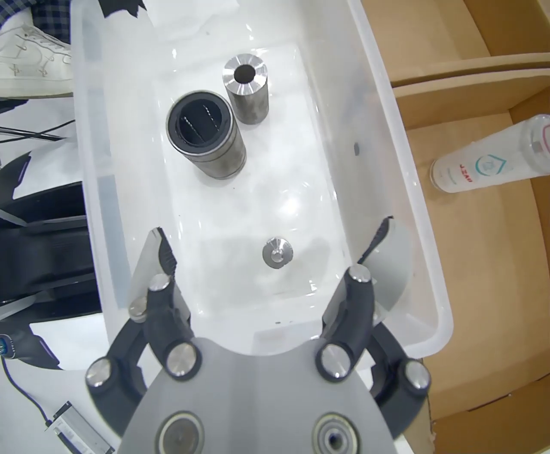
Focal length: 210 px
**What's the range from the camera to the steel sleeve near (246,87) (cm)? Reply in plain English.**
Relative to the camera, the steel sleeve near (246,87) sits at a depth of 16.5 centimetres.

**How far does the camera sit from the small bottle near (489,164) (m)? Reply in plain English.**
In this image, the depth of the small bottle near (489,164) is roughly 0.141 metres.

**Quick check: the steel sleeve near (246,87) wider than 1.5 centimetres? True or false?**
true

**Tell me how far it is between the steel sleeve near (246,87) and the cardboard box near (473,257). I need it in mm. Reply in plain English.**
A straight line from the steel sleeve near (246,87) to the cardboard box near (473,257) would be 275 millimetres long.

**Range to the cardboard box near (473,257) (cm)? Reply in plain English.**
In this image, the depth of the cardboard box near (473,257) is roughly 19.9 centimetres.

